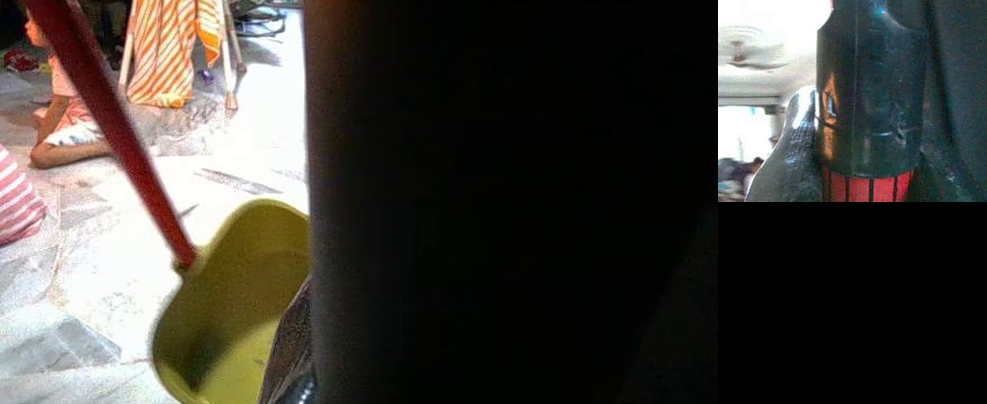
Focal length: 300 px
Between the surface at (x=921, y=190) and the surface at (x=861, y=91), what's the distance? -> I get 0.9 in.
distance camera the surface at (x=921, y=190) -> The surface at (x=921, y=190) sits about 2.4 in away.
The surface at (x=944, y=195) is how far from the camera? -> Maybe 2.3 in.
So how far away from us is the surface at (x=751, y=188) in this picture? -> About 2.4 in from the camera.
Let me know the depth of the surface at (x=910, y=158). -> 2.4 in or so.
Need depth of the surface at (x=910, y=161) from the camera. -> Somewhere near 2.5 in.
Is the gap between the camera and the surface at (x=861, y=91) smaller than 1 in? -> no
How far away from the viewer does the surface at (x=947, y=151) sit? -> It's about 2.6 in away.
